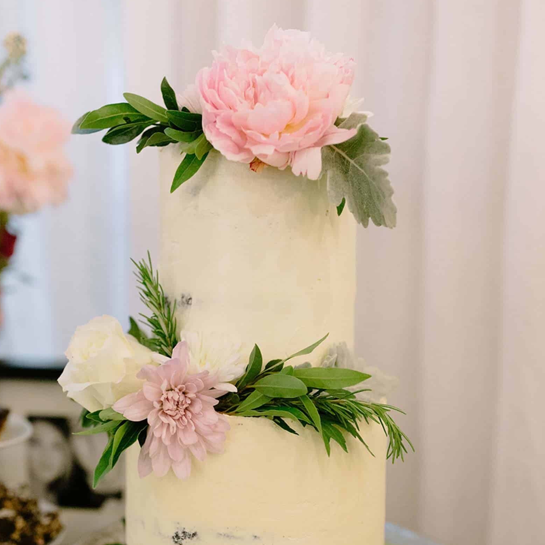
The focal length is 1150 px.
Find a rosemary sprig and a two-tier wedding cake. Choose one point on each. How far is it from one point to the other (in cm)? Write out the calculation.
Rosemary sprig: pixel (156, 308), depth ≈ 89.1 cm
Two-tier wedding cake: pixel (249, 352), depth ≈ 84.8 cm
Offset across the image ≈ 7.9 cm
Depth offset = 89.1 - 84.8 = 4.3 cm
Total distance = √(offset across the image² + depth offset²) = √(7.9² + 4.3²) = 9.0 cm
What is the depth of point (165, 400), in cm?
80.5
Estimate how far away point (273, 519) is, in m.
0.84
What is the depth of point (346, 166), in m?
0.82
